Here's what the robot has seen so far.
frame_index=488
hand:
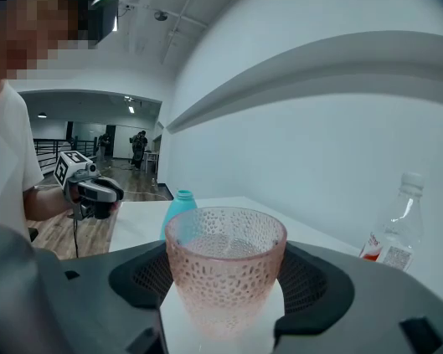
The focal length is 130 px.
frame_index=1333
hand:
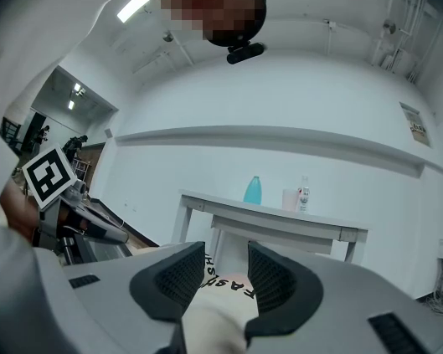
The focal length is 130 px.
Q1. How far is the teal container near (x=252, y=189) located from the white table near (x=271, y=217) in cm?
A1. Straight line: 16.9 cm.

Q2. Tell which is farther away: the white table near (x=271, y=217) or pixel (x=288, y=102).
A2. I'd go with pixel (x=288, y=102).

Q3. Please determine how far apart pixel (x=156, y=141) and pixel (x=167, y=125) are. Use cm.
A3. Roughly 36.3 cm.

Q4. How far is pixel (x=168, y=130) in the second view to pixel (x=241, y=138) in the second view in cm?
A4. Straight line: 96.9 cm.

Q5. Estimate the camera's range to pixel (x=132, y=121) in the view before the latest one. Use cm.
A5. Around 408.8 cm.

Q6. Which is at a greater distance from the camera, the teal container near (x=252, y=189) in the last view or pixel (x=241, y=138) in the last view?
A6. That would be pixel (x=241, y=138) in the last view.

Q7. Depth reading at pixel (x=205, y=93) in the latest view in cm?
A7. It's roughly 150.2 cm from the lens.

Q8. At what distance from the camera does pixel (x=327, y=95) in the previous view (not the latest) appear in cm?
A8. Looks like 38.4 cm.

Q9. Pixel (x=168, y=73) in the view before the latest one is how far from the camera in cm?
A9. Its depth is about 269.9 cm.

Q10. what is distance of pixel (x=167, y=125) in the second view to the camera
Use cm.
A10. Depth: 157.6 cm.

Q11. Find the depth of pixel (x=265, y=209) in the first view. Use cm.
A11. Estimated at 54.4 cm.

